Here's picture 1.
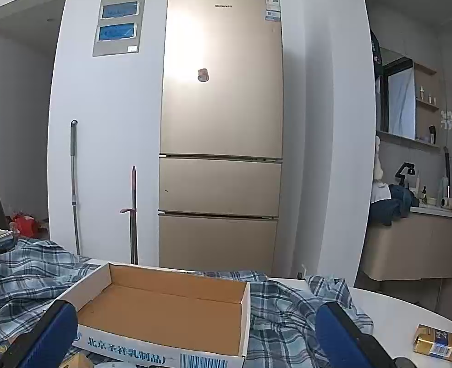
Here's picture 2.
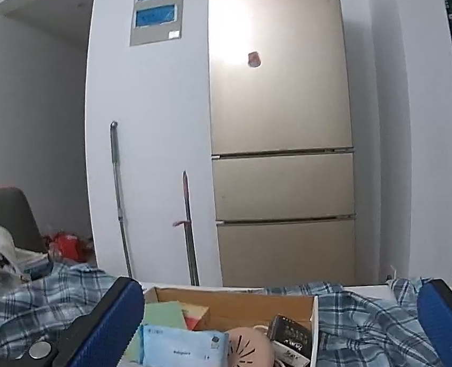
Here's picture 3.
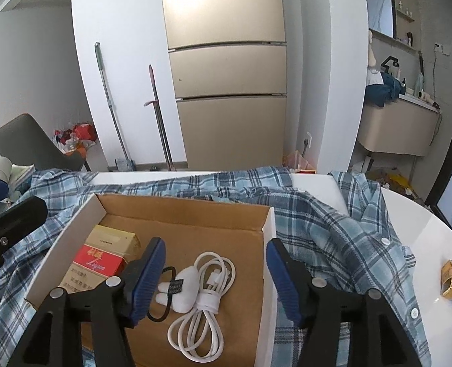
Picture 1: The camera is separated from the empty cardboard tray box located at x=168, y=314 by 0.37 m.
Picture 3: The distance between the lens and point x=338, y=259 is 0.18 m.
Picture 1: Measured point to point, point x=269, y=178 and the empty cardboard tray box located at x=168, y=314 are 0.89 m apart.
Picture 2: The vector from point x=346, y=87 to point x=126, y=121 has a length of 1.26 m.
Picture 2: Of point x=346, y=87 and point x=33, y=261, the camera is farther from point x=346, y=87.
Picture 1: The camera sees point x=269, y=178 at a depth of 1.19 m.
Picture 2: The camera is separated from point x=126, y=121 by 1.83 m.
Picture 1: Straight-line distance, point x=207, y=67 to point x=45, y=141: 3.20 m.
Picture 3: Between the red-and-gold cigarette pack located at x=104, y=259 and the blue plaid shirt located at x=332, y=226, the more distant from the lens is the blue plaid shirt.
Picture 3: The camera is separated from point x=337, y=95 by 0.91 m.
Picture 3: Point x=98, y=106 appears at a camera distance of 1.39 m.
